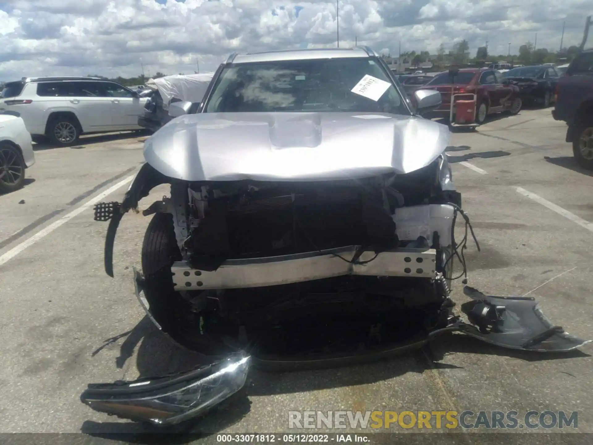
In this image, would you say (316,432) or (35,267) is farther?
(35,267)

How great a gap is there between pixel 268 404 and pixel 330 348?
514mm

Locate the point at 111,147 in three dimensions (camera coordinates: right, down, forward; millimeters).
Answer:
(-5289, -2139, 14695)

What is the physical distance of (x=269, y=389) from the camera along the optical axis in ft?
9.77

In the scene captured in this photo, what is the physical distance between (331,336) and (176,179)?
1353 mm

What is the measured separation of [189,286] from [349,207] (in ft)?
3.40

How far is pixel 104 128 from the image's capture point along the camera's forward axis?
15.8 meters

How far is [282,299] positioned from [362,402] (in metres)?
0.75

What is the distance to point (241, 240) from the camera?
3.05 meters

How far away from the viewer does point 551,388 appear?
9.34 ft

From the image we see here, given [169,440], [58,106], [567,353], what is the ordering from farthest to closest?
1. [58,106]
2. [567,353]
3. [169,440]

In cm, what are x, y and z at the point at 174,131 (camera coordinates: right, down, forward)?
(-76, -57, 320)

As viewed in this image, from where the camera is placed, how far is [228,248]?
9.36ft

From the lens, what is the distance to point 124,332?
375 centimetres

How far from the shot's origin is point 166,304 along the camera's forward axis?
3104mm

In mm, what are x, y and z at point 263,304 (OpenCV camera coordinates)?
(-199, 500, 3146)

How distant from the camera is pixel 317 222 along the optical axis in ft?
10.1

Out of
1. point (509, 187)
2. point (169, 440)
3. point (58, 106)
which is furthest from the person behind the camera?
point (58, 106)

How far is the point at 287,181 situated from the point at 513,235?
11.8ft

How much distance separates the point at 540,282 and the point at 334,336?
6.91ft

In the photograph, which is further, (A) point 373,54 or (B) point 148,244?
(A) point 373,54

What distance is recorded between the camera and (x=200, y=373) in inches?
107
